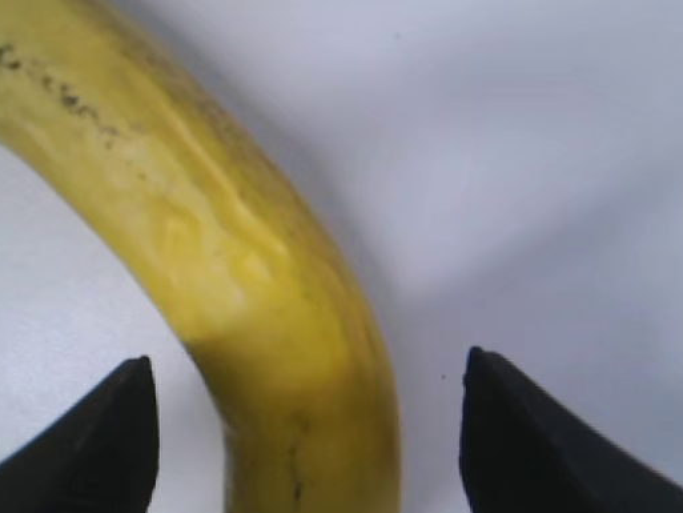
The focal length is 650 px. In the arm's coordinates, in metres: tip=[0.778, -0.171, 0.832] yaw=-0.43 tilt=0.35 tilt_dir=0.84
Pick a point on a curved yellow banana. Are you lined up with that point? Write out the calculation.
Curved yellow banana: pixel (246, 289)
Going straight down, the gripper lands at: (308, 400)
Offset right in the image ~ -0.011 m
Offset up in the image ~ 0.022 m
Image right, in the arm's axes = (cos(yaw), sin(yaw)) = (cos(-0.43), sin(-0.43)) = (0.909, -0.417)
Image up, in the arm's axes = (-sin(yaw), cos(yaw)) = (0.417, 0.909)
Move = offset right * image right + offset up * image up = -0.011 * (0.909, -0.417) + 0.022 * (0.417, 0.909) = (-0.001, 0.025) m
Goal = tip + move = (0.778, -0.171) + (-0.001, 0.025) = (0.777, -0.146) m
Distance to move = sqrt((-0.001)**2 + 0.025**2) = 0.025 m
Lined up (within 0.02 m)? 0.025 >= 0.02, so no
